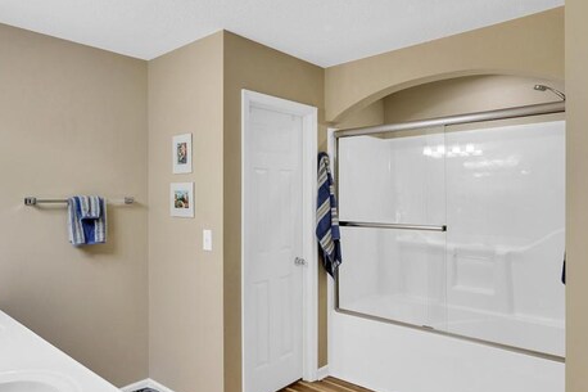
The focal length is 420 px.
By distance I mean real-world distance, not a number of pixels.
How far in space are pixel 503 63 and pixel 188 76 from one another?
2.00m

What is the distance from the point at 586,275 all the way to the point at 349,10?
1.74 m

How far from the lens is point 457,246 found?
2.99 metres

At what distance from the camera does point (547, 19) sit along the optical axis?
7.29ft

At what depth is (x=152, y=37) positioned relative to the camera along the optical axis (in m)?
2.77

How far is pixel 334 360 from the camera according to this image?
3384 millimetres

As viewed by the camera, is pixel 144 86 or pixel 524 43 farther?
pixel 144 86

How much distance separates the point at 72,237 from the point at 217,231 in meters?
0.91

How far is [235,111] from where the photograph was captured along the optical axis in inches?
106

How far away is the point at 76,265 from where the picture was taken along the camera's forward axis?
2.86 m

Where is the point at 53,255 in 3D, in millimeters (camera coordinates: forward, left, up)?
(2753, 1502, -369)

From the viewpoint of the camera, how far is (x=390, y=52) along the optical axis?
2.92 m

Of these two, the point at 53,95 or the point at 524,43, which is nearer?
the point at 524,43

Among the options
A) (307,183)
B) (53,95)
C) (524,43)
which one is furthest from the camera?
(307,183)

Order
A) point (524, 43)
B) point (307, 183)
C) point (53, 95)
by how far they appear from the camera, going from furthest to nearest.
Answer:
1. point (307, 183)
2. point (53, 95)
3. point (524, 43)

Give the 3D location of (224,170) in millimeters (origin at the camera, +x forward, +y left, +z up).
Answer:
(2629, 424, 159)

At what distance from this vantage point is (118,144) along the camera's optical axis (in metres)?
3.06

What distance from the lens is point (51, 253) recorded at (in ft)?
9.01

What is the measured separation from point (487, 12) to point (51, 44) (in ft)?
8.63

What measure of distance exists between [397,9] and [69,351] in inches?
114

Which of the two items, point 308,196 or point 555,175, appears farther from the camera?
point 308,196

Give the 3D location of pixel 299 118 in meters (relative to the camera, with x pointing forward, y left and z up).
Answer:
(3.28, -0.05, 0.60)

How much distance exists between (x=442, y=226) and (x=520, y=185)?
0.58 meters
